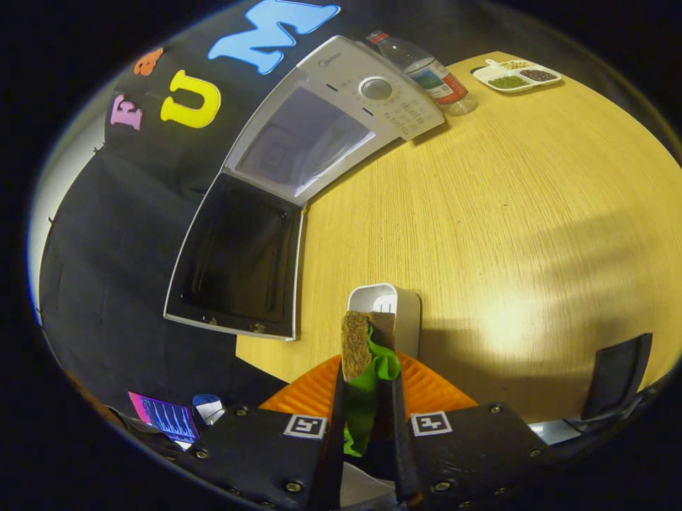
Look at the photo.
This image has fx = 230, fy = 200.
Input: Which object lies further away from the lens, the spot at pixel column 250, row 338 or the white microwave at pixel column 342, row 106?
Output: spot at pixel column 250, row 338
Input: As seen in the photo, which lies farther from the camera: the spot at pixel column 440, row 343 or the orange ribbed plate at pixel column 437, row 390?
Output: spot at pixel column 440, row 343
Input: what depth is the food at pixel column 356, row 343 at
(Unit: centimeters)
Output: 11.8
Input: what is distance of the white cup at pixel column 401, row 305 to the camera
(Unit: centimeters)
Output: 18.9
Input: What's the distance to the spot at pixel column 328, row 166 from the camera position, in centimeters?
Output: 43.3
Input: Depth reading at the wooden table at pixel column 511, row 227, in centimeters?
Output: 17.3
